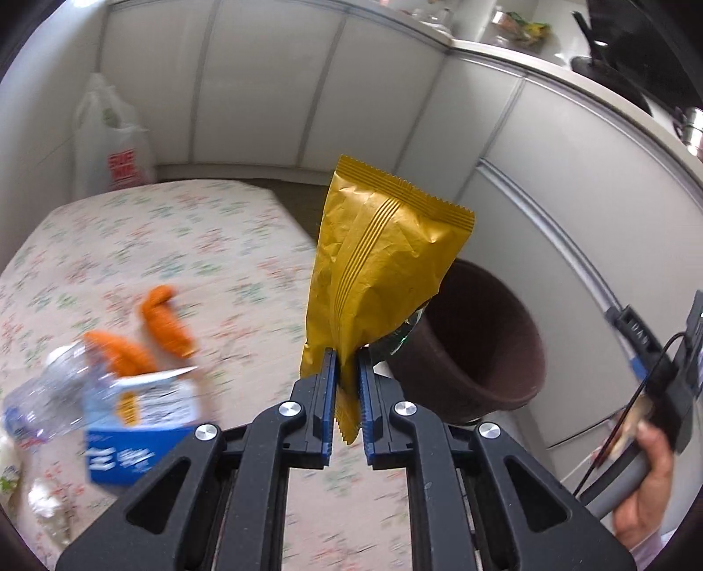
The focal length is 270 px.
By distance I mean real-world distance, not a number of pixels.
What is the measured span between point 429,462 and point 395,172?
1153mm

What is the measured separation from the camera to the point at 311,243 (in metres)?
0.392

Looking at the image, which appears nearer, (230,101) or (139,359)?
(139,359)

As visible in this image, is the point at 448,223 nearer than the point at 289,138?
Yes

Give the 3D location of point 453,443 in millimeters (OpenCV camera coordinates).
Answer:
(31, 44, 64)

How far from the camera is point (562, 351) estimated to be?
445 mm

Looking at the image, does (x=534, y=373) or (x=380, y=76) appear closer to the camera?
(x=534, y=373)

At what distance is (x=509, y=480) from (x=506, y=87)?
2.842ft

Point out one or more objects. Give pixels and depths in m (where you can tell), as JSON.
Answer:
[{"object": "blue-and-white carton", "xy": [140, 421]}, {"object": "yellow snack bag", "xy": [377, 272], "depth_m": 0.091}, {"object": "floral-cloth tabletop", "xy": [145, 245], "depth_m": 0.289}, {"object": "white plastic bag", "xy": [112, 145]}, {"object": "crushed clear plastic bottle", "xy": [44, 390]}]

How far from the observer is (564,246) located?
0.439 metres

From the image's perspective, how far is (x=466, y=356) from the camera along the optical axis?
0.505m

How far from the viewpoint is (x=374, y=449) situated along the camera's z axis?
2.52 inches

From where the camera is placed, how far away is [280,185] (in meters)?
0.947

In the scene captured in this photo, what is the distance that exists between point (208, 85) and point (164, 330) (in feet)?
2.707

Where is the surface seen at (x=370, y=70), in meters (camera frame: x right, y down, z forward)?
(0.081, -0.747, 0.691)

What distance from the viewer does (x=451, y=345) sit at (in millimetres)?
536

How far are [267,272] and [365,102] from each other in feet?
2.654

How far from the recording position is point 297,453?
6.2cm
